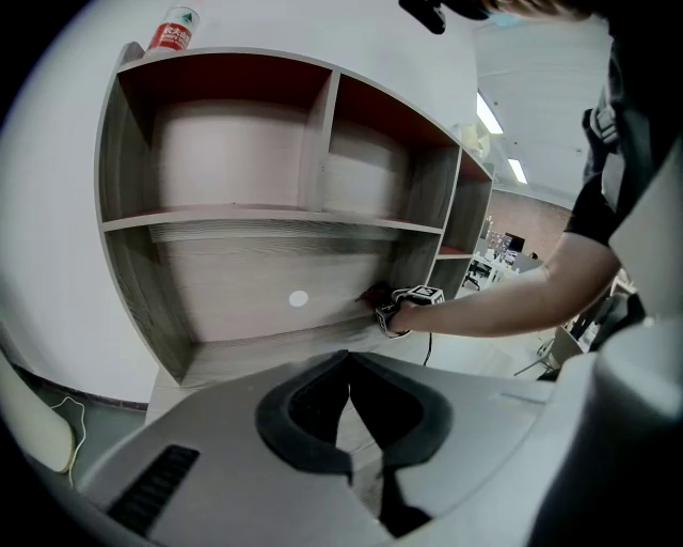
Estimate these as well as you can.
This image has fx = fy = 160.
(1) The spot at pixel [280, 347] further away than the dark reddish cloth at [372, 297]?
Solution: no
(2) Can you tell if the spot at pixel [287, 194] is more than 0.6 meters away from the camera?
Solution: no
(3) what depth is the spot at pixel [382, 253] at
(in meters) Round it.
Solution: 0.47 meters or so.
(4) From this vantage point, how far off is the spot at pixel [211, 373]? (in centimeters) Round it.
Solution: Looks like 27 centimeters.
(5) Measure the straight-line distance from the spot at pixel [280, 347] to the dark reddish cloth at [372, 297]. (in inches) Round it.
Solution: ~12 inches
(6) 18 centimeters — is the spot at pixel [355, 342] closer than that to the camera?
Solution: no
